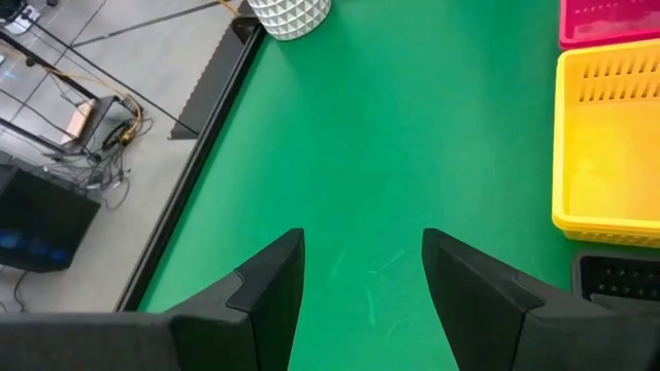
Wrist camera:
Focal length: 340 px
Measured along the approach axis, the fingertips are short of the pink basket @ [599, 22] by 229 mm.
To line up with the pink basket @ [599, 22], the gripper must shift right.
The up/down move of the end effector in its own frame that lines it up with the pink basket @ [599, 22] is 94 mm up.
